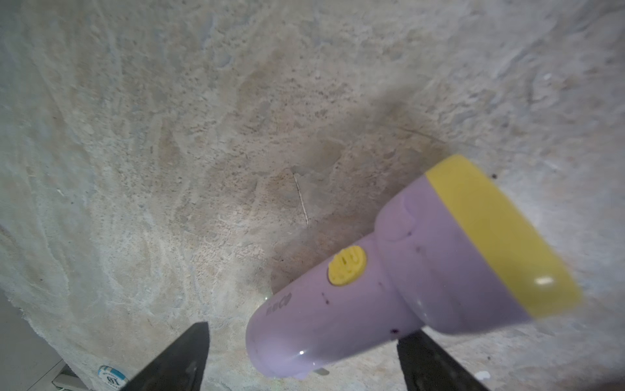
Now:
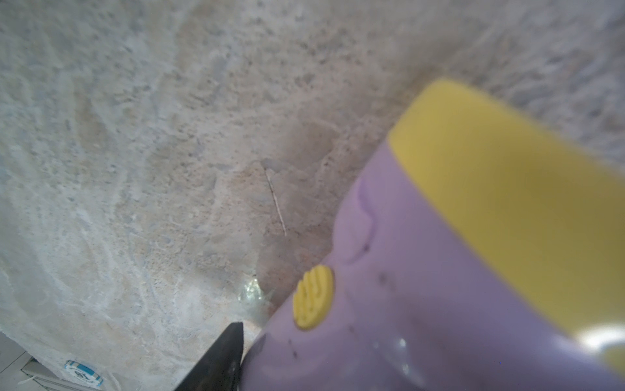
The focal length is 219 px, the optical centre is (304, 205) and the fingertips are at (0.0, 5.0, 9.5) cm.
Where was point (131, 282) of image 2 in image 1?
[178, 276]
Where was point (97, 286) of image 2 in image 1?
[146, 282]
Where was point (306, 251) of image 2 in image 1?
[323, 235]
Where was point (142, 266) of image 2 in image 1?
[189, 260]
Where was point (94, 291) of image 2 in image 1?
[143, 287]
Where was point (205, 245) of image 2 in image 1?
[244, 237]
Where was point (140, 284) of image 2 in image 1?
[185, 277]
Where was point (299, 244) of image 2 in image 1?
[318, 230]
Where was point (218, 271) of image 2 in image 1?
[253, 259]
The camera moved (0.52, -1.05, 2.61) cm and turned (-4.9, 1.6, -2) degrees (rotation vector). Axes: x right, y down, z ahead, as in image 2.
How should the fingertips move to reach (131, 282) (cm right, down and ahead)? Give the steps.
In image 1: (178, 276)
Lens distortion: small
Without the rotation = (178, 276) rotated by (4.9, -1.6, 2) degrees = (171, 252)
Disparity in x = 171 - 131 = 40 px
Pixels from centre = 171 - 304 = -133 px
Depth = (focal length * move right - pixels from centre * move ahead) / disparity = (219 * 0.52 - (-133) * 2.61) / 40 = (113.88 - (-347.13)) / 40 = 461.01 / 40 = 11.5 cm
Right of the camera: about -9.0 cm
Down from the camera: about 3.8 cm
Offset = (right, down, depth) - fingertips = (-9.0, 3.8, 11.5) - (0.0, 5.0, 9.5) = (-9.0, -1.2, 2.0) cm
Between the fingers? no
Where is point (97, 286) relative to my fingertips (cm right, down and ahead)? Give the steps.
In image 1: (146, 282)
Lens distortion: small
Without the rotation = (146, 282) rotated by (4.9, -1.6, 2) degrees = (138, 257)
Disparity in x = 138 - 97 = 41 px
Pixels from centre = 138 - 304 = -166 px
Depth = (focal length * move right - pixels from centre * move ahead) / disparity = (219 * 0.52 - (-166) * 2.61) / 41 = (113.88 - (-433.26)) / 41 = 547.14 / 41 = 13.3 cm
Right of the camera: about -12.6 cm
Down from the camera: about 4.6 cm
Offset = (right, down, depth) - fingertips = (-12.6, 4.6, 13.3) - (0.0, 5.0, 9.5) = (-12.6, -0.4, 3.8) cm
Between the fingers? no
